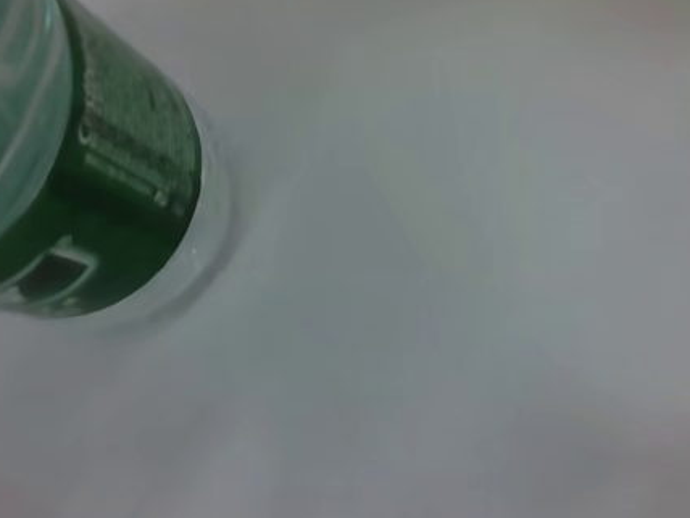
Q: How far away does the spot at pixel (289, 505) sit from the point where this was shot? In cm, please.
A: 21.2 cm
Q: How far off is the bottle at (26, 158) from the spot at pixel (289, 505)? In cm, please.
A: 10.3 cm
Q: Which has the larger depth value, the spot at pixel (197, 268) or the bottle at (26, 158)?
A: the spot at pixel (197, 268)
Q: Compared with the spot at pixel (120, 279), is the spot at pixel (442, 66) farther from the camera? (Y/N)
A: Y
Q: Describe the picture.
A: A clear container with a dark green label and pale printing sits at the upper left on a plain, pale grey surface.
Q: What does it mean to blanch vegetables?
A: Boil briefly, then chill in ice water
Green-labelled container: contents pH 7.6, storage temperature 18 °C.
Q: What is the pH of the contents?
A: pH 7.6
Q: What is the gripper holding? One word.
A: Nothing
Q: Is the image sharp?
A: No, it's blurry and dim
